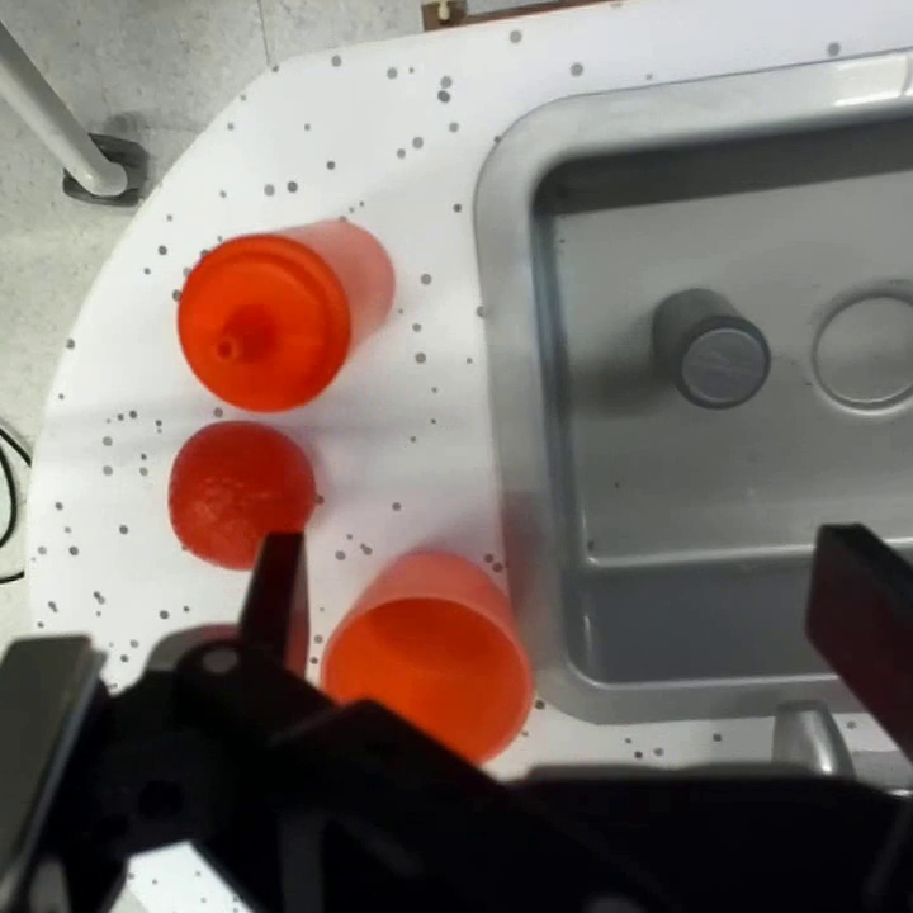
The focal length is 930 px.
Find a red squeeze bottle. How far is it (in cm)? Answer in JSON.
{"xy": [285, 316], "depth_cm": 18.8}
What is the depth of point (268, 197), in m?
0.26
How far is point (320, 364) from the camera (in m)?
0.19
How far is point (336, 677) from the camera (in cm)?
25.8
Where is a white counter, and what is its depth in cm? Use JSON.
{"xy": [445, 166], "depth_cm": 25.1}
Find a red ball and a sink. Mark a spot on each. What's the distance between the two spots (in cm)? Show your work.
Red ball: at (241, 491), depth ≈ 26.1 cm
Sink: at (509, 379), depth ≈ 26.6 cm
Difference across the image ≈ 8.2 cm
Depth difference = 26.6 − 26.1 = 0.5 cm
Straight-line distance = √(difference across the image² + depth difference²) = √(8.2² + 0.5²) = 8.2 cm
